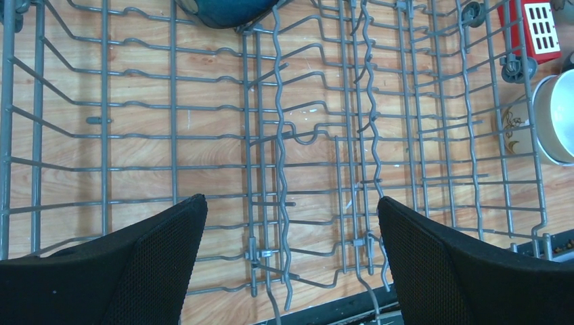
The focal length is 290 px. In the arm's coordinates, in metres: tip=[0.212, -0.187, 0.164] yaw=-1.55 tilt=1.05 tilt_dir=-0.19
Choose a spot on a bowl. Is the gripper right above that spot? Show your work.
Bowl: at (555, 95)
Going straight down, the gripper lands at: (241, 202)
Error right in the image ≈ 0.343 m
Error up in the image ≈ 0.130 m
Image right, in the arm's axes = (cos(yaw), sin(yaw)) = (cos(-1.55), sin(-1.55)) = (0.021, -1.000)
Image up, in the arm's axes = (-sin(yaw), cos(yaw)) = (1.000, 0.021)
Move = error right · image right + error up · image up = 0.343 · (0.021, -1.000) + 0.130 · (1.000, 0.021) = (0.137, -0.340) m
Target = tip + move = (0.212, -0.187) + (0.137, -0.340) = (0.349, -0.527) m
Distance to move = √(0.137² + (-0.340)²) = 0.367 m
Lined up (within 0.02 m)? 0.367 ≥ 0.02, so no
